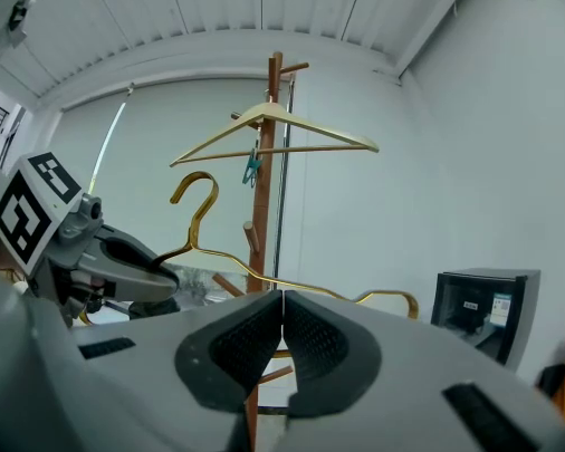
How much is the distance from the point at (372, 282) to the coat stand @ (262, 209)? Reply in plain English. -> The real-world distance between the point at (372, 282) and the coat stand @ (262, 209) is approximately 0.89 m.
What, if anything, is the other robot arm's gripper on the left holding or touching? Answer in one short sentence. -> It is holding a gold-coloured metal clothes hanger.
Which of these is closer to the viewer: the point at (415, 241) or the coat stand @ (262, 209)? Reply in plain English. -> Weighing the point at (415, 241) against the coat stand @ (262, 209) for camera distance, the nearer is the coat stand @ (262, 209).
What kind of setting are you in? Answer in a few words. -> An indoor room with white walls
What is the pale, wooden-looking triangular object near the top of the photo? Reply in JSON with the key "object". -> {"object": "clothes hanger"}
